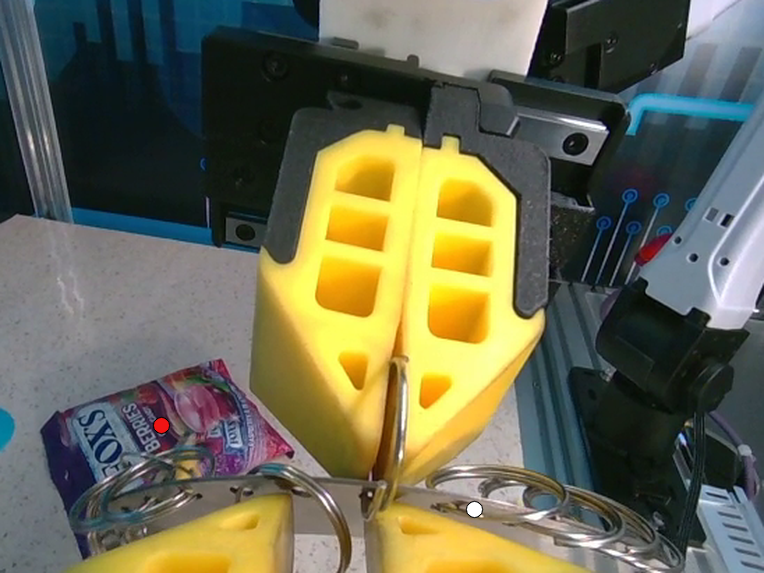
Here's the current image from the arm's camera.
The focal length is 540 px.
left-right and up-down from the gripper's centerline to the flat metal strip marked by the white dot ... right: 2.3 cm and up: 0.7 cm
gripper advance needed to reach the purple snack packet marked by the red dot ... 26.7 cm
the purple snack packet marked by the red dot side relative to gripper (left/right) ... left
